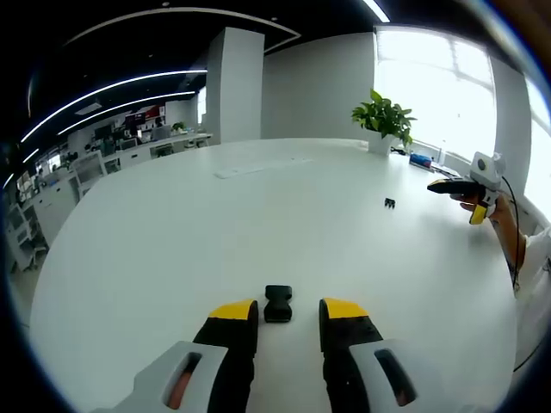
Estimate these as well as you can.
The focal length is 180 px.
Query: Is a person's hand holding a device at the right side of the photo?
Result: Yes, a hand is gripping a device at the right side.
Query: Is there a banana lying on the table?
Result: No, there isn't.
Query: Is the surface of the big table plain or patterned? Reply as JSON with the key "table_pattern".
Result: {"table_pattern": "plain"}
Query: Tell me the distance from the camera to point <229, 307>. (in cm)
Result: 9.2
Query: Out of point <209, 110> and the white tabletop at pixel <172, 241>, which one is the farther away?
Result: point <209, 110>
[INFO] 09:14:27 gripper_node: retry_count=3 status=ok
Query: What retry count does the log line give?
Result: 3 retries
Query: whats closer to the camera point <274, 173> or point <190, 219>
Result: point <190, 219>
